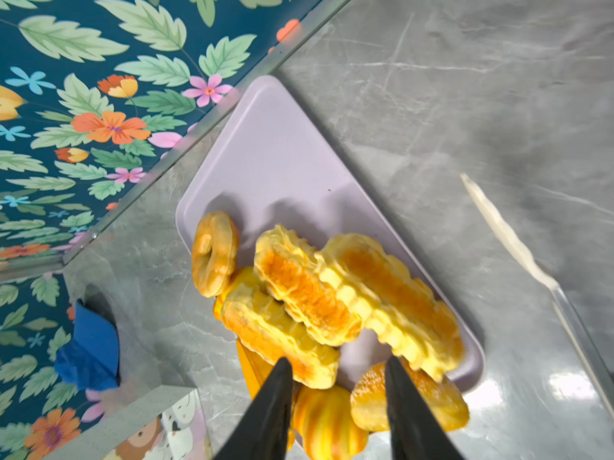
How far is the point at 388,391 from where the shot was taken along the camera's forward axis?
0.268ft

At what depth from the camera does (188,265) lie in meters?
0.449

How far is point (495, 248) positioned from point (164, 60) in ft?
1.275

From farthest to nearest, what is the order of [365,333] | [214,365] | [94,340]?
[94,340]
[214,365]
[365,333]

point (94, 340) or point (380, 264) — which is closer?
point (380, 264)

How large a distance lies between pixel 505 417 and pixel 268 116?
38.2 cm

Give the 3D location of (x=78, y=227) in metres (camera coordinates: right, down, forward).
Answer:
(-0.506, -0.006, 0.641)

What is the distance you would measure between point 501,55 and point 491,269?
0.168 meters

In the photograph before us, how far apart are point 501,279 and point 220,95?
1.321 ft

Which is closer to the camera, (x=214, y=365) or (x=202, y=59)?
(x=202, y=59)

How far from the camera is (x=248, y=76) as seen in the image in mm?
354

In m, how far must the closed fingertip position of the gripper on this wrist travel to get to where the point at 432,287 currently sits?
0.183

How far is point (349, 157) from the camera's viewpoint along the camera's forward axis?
271mm

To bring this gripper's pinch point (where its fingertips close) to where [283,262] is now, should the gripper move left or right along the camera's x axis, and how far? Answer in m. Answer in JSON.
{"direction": "left", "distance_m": 0.033}

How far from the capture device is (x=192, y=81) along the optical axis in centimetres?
34.2

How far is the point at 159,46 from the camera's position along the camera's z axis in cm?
28.7

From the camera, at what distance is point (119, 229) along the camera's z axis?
0.557 meters

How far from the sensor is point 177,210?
0.437 meters

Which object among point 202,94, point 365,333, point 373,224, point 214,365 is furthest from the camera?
point 214,365

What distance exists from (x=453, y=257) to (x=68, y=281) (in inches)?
34.94

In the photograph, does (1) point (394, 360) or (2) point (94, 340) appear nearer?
(1) point (394, 360)

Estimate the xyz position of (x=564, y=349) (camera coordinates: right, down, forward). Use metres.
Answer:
(0.210, 0.092, 0.190)

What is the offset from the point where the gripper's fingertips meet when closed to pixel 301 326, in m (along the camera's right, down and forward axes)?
(-0.014, 0.048, 0.183)

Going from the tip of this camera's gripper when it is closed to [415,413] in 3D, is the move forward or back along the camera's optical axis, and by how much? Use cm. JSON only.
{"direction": "back", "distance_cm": 3.3}

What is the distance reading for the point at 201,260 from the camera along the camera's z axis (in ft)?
1.218

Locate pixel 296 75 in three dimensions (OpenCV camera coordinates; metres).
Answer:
(-0.010, -0.166, 0.294)

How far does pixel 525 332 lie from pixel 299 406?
240 mm
